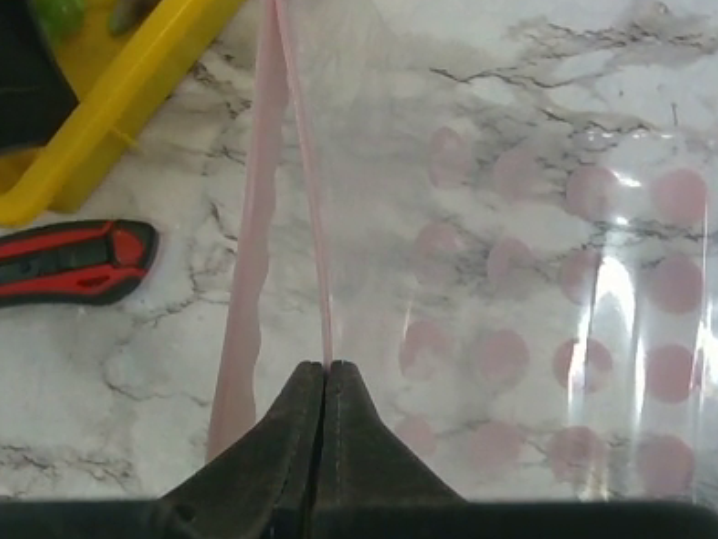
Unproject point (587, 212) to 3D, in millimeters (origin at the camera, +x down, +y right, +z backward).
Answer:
(-26, 106, -332)

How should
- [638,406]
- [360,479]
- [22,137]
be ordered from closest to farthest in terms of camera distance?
[360,479] → [22,137] → [638,406]

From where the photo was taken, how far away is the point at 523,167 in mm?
337

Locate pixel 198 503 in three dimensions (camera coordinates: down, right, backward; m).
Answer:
(0.026, -0.018, -0.078)

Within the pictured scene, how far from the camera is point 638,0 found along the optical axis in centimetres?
34.4

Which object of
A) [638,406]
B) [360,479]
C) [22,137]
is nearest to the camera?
[360,479]

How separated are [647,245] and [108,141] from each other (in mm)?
249

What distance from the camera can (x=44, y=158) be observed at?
29.0 cm

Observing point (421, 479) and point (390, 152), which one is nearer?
point (421, 479)

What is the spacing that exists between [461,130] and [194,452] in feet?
0.64

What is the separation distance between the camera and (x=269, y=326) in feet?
1.10

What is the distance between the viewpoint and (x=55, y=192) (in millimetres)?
294

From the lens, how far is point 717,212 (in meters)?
0.33

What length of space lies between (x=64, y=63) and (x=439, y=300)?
0.22 meters

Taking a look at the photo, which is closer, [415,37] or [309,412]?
[309,412]

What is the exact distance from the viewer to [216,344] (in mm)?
337

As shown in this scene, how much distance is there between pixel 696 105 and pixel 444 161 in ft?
0.40

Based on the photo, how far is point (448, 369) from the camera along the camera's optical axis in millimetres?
328

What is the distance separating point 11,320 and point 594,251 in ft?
0.92

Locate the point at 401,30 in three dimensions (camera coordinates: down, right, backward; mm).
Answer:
(-116, 20, -351)

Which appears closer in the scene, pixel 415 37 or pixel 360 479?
pixel 360 479

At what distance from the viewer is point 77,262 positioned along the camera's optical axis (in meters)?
0.33
